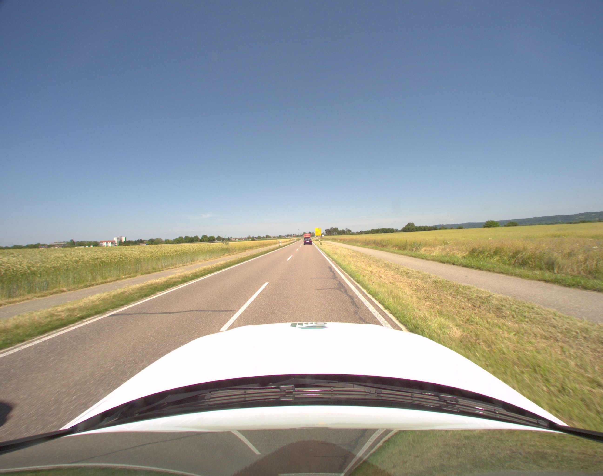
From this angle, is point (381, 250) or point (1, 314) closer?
point (1, 314)

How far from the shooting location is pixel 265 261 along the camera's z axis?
1530cm

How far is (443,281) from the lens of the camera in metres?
7.42

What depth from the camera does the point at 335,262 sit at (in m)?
13.7

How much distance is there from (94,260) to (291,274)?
11162 mm

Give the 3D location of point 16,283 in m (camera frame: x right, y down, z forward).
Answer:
(-2.94, 0.47, 2.29)

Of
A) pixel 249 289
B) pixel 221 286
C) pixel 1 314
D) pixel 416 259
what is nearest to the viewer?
pixel 1 314

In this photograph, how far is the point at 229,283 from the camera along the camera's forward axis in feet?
26.2

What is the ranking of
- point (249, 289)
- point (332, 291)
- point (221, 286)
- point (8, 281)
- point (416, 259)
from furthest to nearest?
point (416, 259), point (221, 286), point (249, 289), point (332, 291), point (8, 281)

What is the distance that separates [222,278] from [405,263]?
10.1 metres

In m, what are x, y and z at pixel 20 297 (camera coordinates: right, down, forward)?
(-2.84, 0.60, 2.25)

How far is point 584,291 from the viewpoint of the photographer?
6055 mm

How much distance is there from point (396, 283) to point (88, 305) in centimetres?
712

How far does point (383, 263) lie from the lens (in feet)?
43.2

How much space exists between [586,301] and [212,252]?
27.3 meters

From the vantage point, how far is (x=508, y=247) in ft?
36.6

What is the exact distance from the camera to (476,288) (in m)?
6.51

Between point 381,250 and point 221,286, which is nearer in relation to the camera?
point 221,286

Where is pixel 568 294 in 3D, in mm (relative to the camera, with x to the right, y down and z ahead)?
(6833, 1476, 5874)

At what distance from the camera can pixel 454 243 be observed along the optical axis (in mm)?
17698

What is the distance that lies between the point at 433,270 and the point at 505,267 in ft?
8.61

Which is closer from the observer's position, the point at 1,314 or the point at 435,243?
the point at 1,314

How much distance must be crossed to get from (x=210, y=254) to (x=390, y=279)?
2220 centimetres
